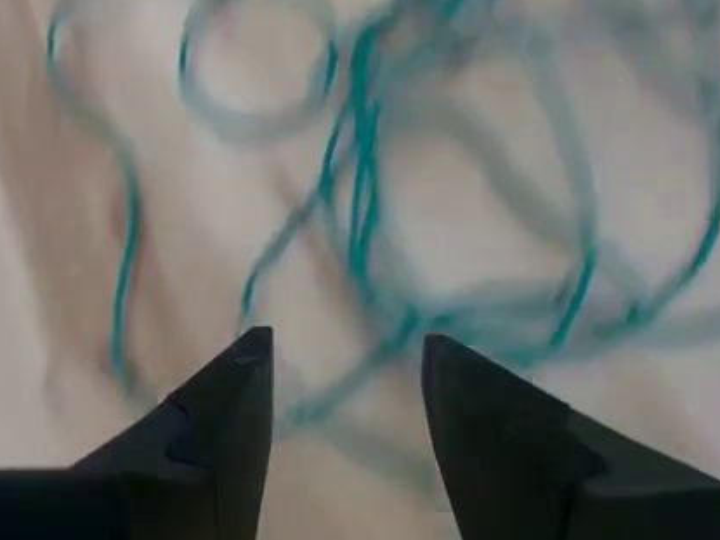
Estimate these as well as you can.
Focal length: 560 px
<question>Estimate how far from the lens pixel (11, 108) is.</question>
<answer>The depth is 219 millimeters.</answer>
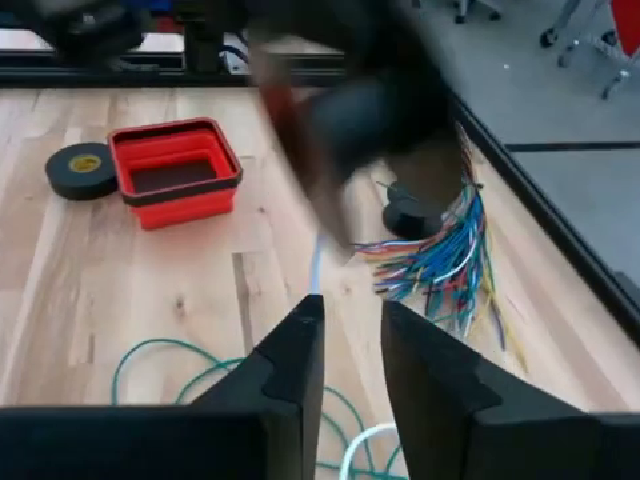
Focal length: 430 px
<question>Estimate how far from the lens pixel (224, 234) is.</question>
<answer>The depth is 436 millimeters.</answer>
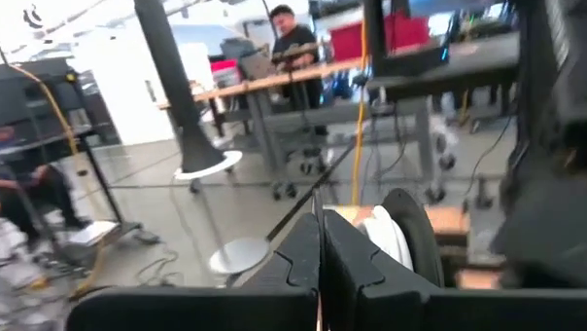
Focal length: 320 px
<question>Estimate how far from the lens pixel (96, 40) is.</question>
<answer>The depth is 5046 millimeters.</answer>
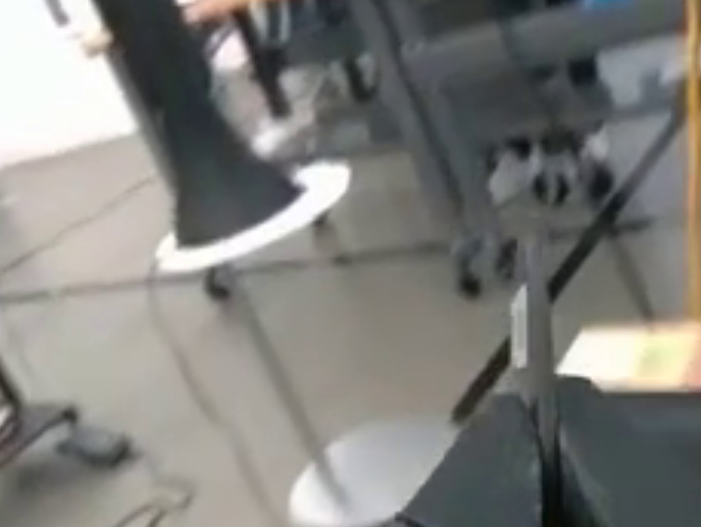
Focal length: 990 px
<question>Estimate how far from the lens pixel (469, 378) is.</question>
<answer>The depth is 2304 millimeters.</answer>
